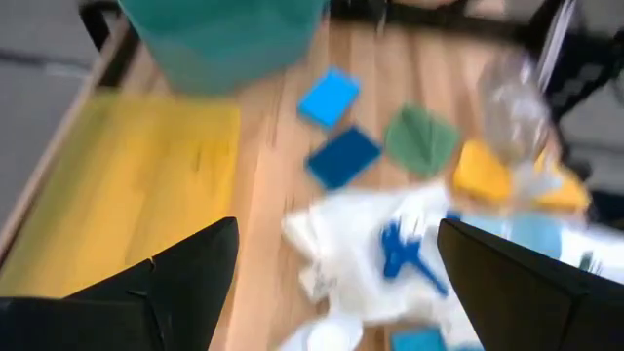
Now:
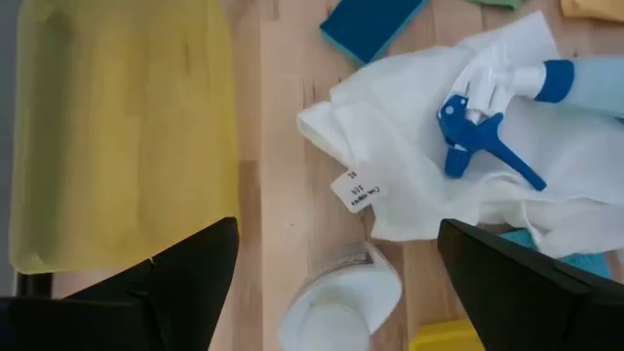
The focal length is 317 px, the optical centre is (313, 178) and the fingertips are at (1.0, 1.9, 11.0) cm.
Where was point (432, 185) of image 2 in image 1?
[374, 283]
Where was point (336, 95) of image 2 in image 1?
[313, 208]
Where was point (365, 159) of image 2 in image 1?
[329, 257]
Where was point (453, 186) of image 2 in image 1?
[389, 286]
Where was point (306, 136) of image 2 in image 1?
[287, 234]
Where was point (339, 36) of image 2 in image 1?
[318, 169]
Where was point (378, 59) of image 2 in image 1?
[340, 191]
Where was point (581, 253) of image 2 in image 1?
[472, 345]
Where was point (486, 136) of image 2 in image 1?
[410, 255]
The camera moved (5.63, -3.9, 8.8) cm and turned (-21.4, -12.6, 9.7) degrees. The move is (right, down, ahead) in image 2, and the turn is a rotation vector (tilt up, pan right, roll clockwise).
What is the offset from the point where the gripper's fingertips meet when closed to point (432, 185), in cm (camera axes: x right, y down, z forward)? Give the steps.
In image 1: (374, 283)
Lens distortion: small
Corrected for the turn = (374, 283) rotated by (21.4, 12.6, -9.7) degrees = (454, 146)
Parallax in y = 146 − 185 = -39 px
Pixels from centre = 146 − 178 = -32 px
Depth = (focal length × move down − pixels from centre × move ahead) ÷ parallax = (317 × (-3.9) − (-32) × 8.8) ÷ (-39) = (-1236.3 − (-281.6)) ÷ (-39) = -954.7 ÷ (-39) = 24.5 cm
Right of the camera = (x − centre x) × depth ÷ focal length = (432 − 313) × 24.5 ÷ 317 = 9.2 cm
Down from the camera = (y − centre y) × depth ÷ focal length = (185 − 178) × 24.5 ÷ 317 = 0.5 cm
Offset = (right, down, depth) − fingertips = (9.2, 0.5, 24.5) − (1.0, 1.9, 11.0) = (8.2, -1.4, 13.5) cm
Between the fingers? no
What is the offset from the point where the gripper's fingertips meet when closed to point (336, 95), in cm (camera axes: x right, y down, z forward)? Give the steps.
In image 1: (313, 208)
Lens distortion: small
Corrected for the turn = (313, 208) rotated by (21.4, 12.6, -9.7) degrees = (381, 80)
Parallax in x = 381 − 336 = 45 px
Pixels from centre = 381 − 313 = 68 px
Depth = (focal length × move right − pixels from centre × move ahead) ÷ parallax = (317 × 5.63 − 68 × 8.8) ÷ 45 = (1784.71 − 598.4) ÷ 45 = 1186.31 ÷ 45 = 26.4 cm
Right of the camera = (x − centre x) × depth ÷ focal length = (336 − 313) × 26.4 ÷ 317 = 1.9 cm
Down from the camera = (y − centre y) × depth ÷ focal length = (95 − 178) × 26.4 ÷ 317 = -6.9 cm
Offset = (right, down, depth) − fingertips = (1.9, -6.9, 26.4) − (1.0, 1.9, 11.0) = (0.9, -8.8, 15.4) cm
Between the fingers? no
